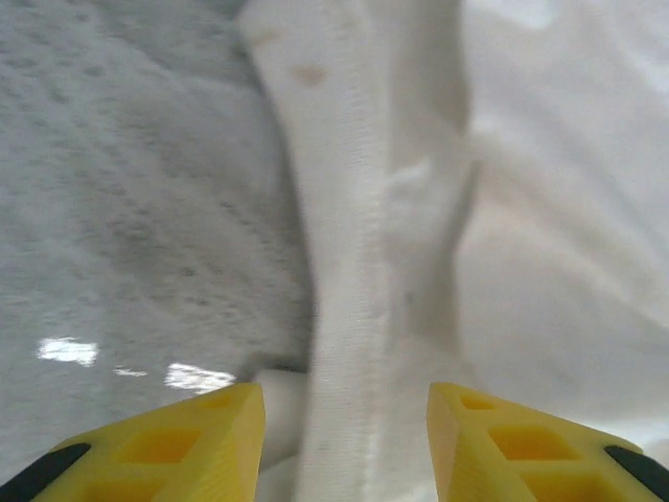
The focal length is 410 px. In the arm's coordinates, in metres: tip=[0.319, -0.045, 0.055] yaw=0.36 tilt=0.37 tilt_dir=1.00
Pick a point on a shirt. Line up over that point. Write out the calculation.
Shirt: at (345, 263)
Spot straight below the gripper: (307, 333)
Error right in the picture ≈ 0.013 m
Error up in the picture ≈ 0.022 m
Picture right, in the arm's axes = (cos(yaw), sin(yaw)) = (cos(0.36), sin(0.36)) = (0.936, 0.352)
Picture up, in the arm's axes = (-sin(yaw), cos(yaw)) = (-0.352, 0.936)
Move = error right * picture right + error up * picture up = 0.013 * (0.936, 0.352) + 0.022 * (-0.352, 0.936) = (0.004, 0.025) m
Target = tip + move = (0.319, -0.045) + (0.004, 0.025) = (0.323, -0.020) m
Length of the move = sqrt(0.004^2 + 0.025^2) = 0.025 m
Lined up before moving (within 0.02 m)? 0.025 >= 0.02, so no
